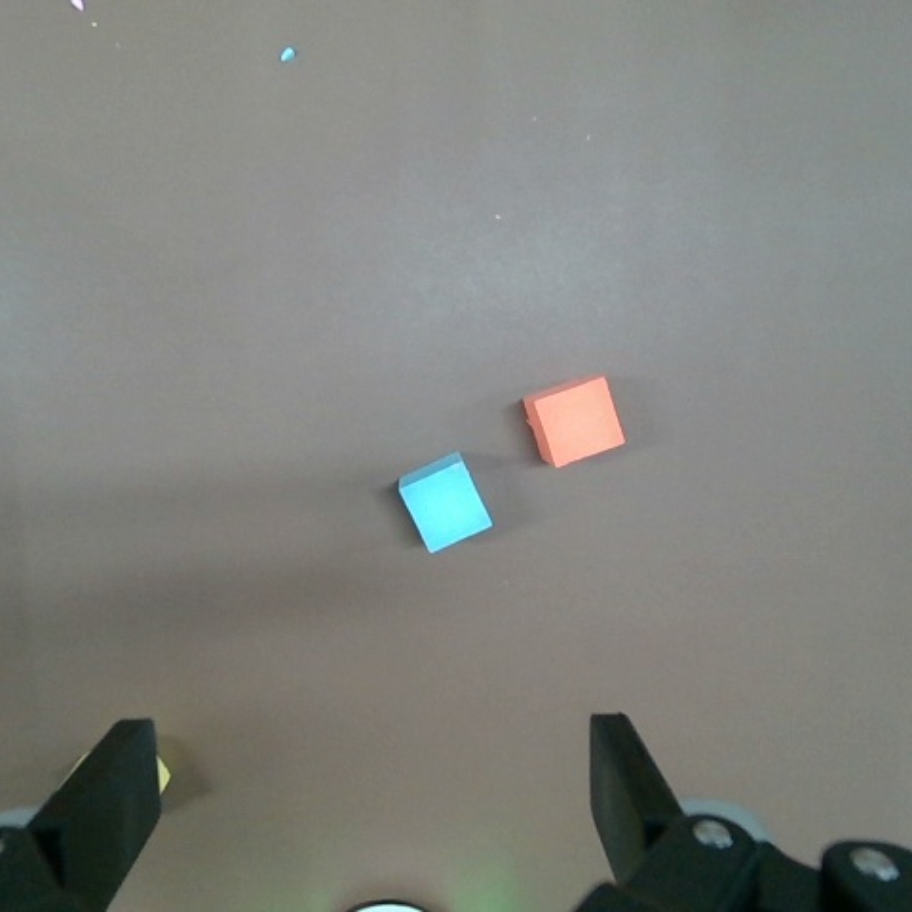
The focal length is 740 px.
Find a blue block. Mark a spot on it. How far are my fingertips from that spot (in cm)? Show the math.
Where the fingertips would meet: pixel (375, 726), depth ≈ 16.4 cm
Blue block: pixel (439, 493), depth ≈ 61.1 cm
Forward = object depth - fingertip depth = 61.1 - 16.4 = 44.7 cm
Right of the fingertips ≈ 2.4 cm
Down from the fingertips ≈ -3.2 cm
Distance = √(forward² + right² + down²) = √(44.7² + 2.4² + (-3.2)²) = 44.9 cm
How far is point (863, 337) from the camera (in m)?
0.661
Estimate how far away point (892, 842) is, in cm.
72.9
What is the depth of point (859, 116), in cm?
63.5
